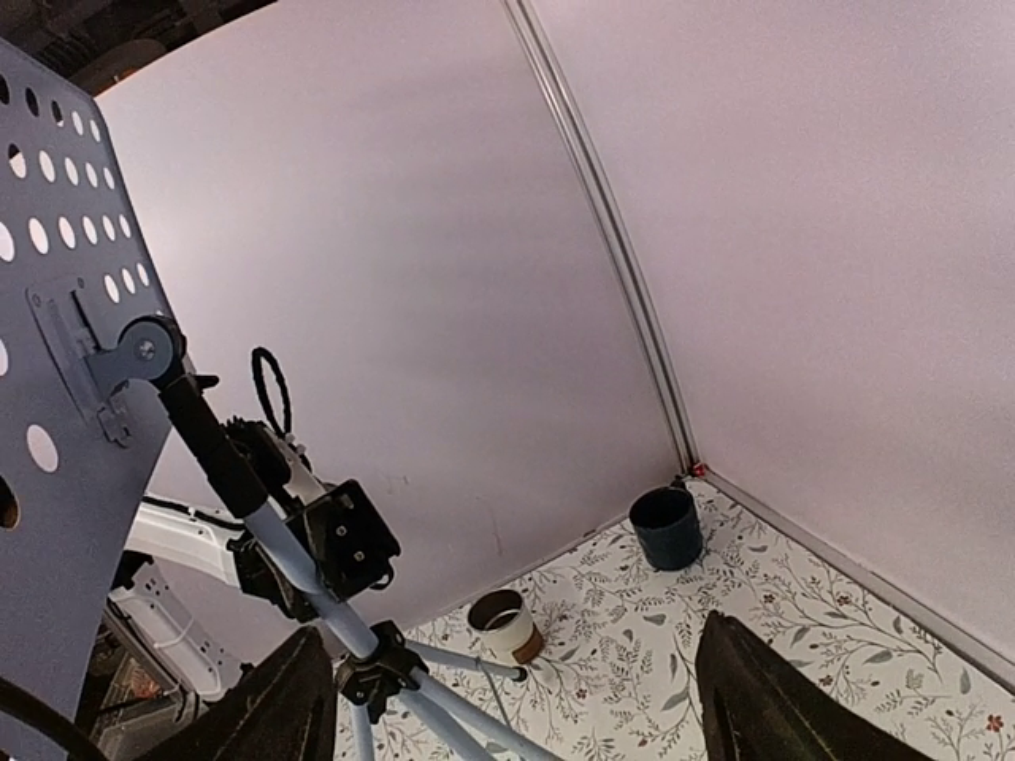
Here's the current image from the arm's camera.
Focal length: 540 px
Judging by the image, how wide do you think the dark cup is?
0.080 meters
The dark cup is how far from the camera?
Looks like 0.661 meters.
